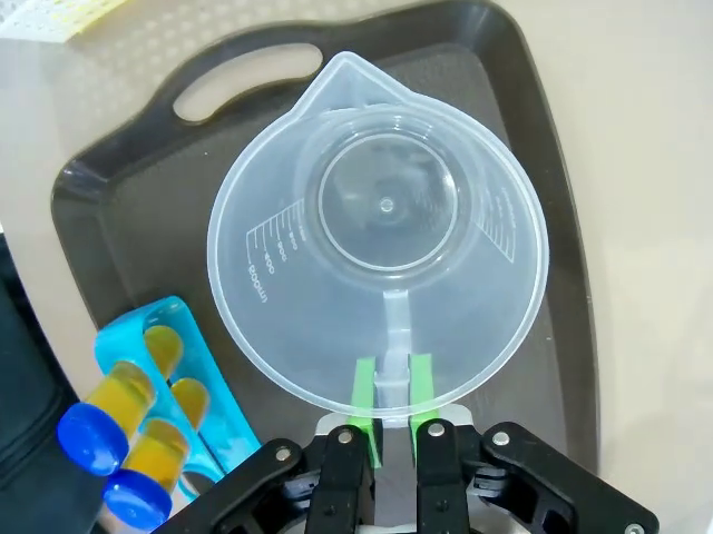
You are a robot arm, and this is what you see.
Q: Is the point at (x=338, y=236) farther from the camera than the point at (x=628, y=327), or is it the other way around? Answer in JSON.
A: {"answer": "point at (x=628, y=327)"}
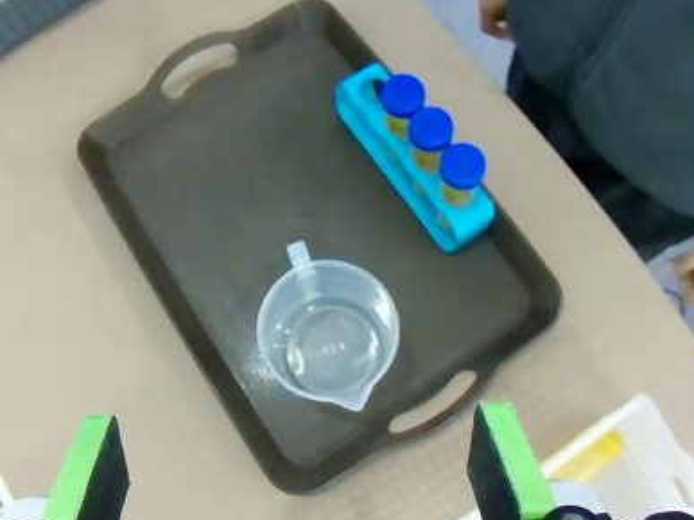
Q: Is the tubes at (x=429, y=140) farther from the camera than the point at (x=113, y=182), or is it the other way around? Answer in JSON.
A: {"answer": "point at (x=113, y=182)"}
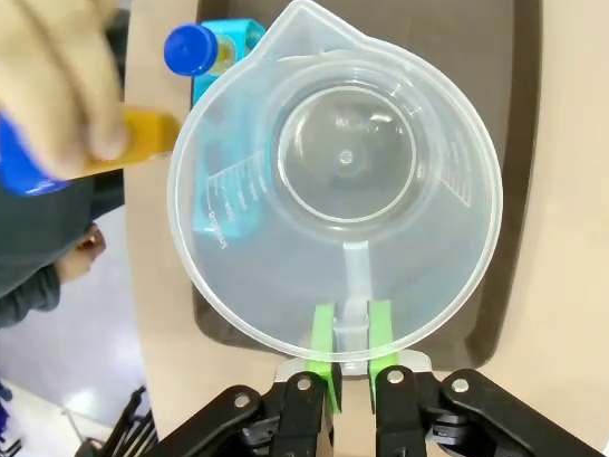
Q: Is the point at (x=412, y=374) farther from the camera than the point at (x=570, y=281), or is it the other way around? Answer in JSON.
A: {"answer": "point at (x=570, y=281)"}
